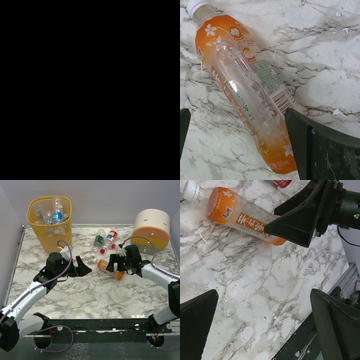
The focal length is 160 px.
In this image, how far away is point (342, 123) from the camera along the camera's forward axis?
0.661 ft

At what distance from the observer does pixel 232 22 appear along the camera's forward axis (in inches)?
6.67

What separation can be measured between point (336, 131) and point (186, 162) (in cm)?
26.8

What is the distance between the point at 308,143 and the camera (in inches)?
4.06

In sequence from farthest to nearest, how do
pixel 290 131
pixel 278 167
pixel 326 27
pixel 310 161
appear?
1. pixel 326 27
2. pixel 278 167
3. pixel 290 131
4. pixel 310 161

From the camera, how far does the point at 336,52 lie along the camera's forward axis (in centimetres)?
19.5

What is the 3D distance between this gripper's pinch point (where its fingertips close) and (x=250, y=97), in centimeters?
1.9

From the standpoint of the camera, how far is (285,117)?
0.153 m

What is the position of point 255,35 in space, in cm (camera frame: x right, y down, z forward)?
(-1.9, -7.1, 21.3)

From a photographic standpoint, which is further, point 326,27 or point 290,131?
point 326,27

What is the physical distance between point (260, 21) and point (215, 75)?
0.318 ft

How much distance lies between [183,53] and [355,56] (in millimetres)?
235

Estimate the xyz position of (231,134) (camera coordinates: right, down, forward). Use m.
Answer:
(-0.057, 0.067, 0.236)

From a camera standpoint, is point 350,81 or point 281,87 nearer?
point 281,87

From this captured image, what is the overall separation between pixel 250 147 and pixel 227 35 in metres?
0.156

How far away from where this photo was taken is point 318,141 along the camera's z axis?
0.090 meters

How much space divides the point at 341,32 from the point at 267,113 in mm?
123

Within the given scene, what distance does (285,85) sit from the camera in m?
0.211

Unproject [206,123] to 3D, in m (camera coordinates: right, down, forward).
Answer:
(-0.101, 0.053, 0.245)

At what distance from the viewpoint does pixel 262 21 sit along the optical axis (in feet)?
0.687

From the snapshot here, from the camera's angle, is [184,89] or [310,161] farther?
[184,89]

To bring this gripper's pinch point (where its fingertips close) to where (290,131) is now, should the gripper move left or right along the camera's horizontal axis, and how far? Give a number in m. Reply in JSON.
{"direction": "right", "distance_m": 0.047}

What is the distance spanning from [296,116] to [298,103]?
0.288ft

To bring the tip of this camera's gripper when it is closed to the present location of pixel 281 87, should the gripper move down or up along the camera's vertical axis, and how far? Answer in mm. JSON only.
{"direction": "up", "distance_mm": 22}

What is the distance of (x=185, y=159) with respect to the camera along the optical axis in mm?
262

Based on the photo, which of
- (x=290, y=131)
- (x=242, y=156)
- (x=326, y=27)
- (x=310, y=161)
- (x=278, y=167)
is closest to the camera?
(x=310, y=161)

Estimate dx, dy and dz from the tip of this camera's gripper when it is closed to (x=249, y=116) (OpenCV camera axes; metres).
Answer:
(0.011, 0.006, 0.009)
